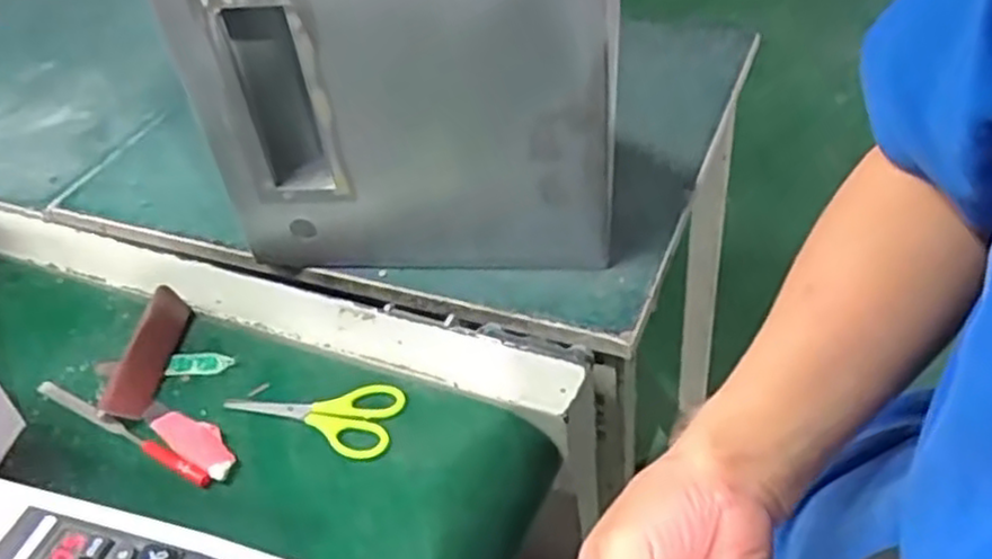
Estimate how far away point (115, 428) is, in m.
0.576
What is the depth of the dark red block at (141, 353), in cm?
62.1
